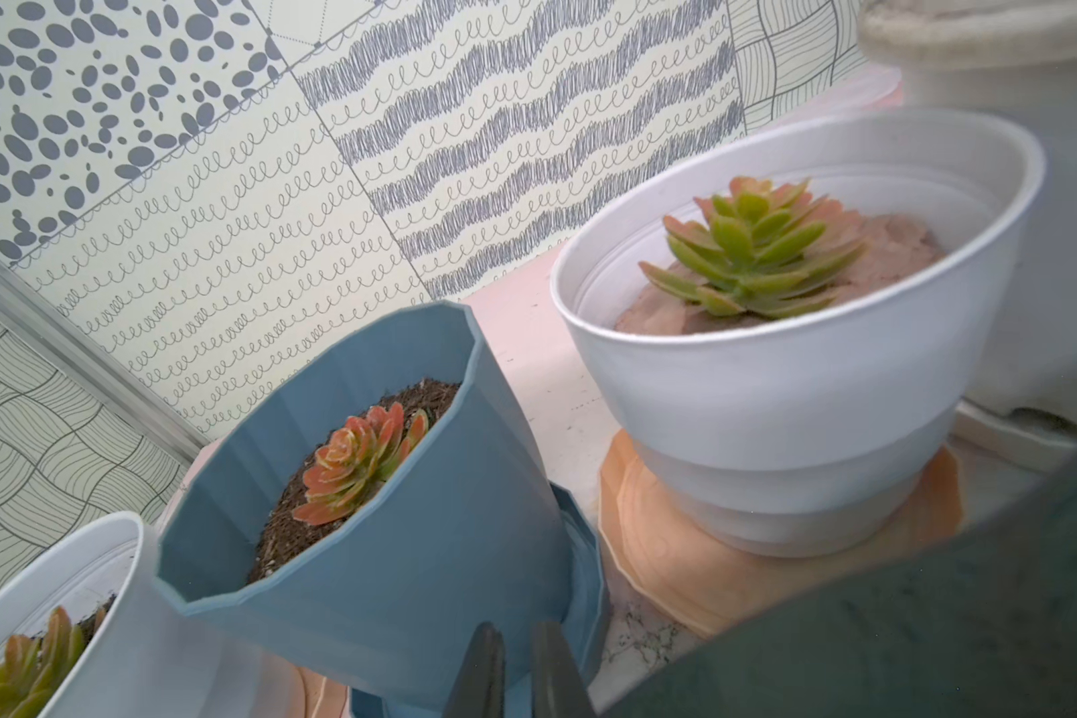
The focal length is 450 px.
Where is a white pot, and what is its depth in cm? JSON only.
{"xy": [787, 420], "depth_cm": 11.7}
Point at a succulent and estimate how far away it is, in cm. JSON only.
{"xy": [362, 453], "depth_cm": 17.3}
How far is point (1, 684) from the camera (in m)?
0.162
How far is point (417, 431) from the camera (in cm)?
17.5
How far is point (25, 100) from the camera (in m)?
0.421
